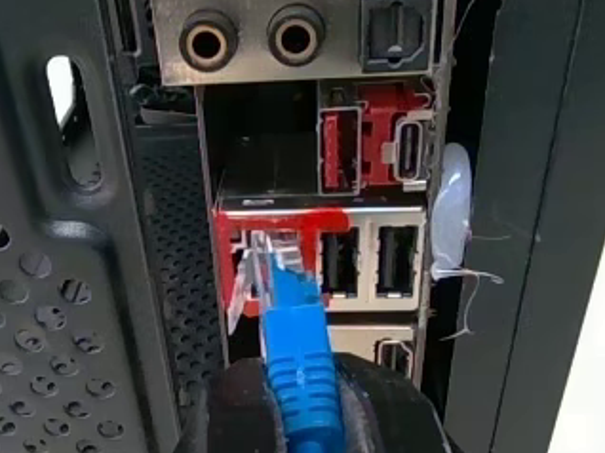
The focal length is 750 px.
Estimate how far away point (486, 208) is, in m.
0.118
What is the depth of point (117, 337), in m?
0.128
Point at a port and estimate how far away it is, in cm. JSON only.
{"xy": [394, 238], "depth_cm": 11.8}
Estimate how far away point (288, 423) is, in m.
0.083
